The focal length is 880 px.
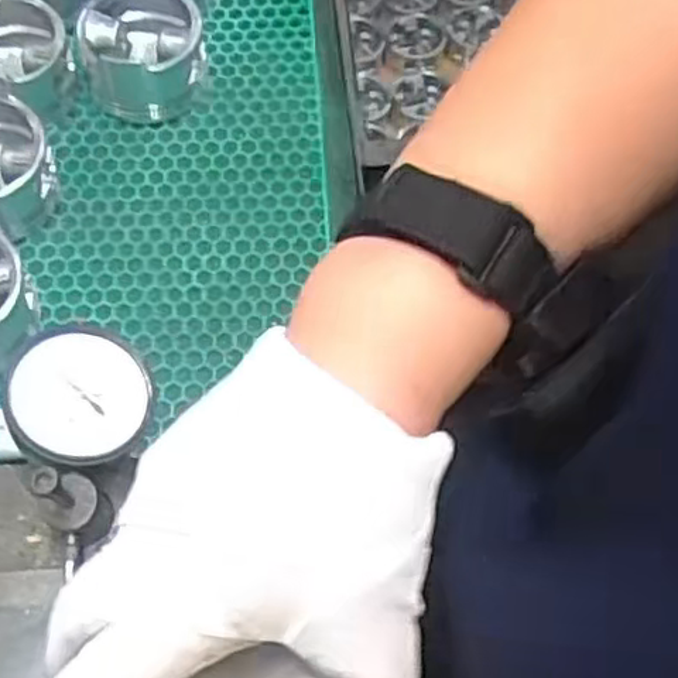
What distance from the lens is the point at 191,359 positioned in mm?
507

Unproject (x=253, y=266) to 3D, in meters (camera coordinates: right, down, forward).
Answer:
(-0.053, -0.044, 0.540)

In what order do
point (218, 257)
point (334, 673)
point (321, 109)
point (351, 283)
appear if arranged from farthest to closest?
point (321, 109), point (218, 257), point (351, 283), point (334, 673)

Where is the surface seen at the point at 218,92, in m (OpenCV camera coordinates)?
(-0.083, -0.166, 0.602)

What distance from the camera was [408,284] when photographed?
9.98 inches

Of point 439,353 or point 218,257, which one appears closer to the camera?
point 439,353

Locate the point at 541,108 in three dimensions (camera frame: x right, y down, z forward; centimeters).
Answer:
(6.1, -7.0, 27.7)

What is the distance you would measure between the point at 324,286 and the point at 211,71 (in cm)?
39.4

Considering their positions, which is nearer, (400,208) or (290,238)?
(400,208)

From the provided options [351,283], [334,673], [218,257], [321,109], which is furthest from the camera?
[321,109]

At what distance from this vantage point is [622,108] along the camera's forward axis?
0.898 feet

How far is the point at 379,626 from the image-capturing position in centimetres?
24.3

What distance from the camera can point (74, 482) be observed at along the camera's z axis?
0.312m

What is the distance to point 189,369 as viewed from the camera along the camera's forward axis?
0.504m

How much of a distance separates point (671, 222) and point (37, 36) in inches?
19.66

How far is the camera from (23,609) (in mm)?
311

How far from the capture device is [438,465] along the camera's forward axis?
25.4 centimetres

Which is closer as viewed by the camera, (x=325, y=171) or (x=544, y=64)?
(x=544, y=64)

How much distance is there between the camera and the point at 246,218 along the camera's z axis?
55.5 cm

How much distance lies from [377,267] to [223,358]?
0.266 metres

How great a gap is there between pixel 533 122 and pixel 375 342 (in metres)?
0.088

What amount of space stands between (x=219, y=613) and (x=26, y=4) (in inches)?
18.97

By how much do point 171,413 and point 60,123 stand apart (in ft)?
0.740
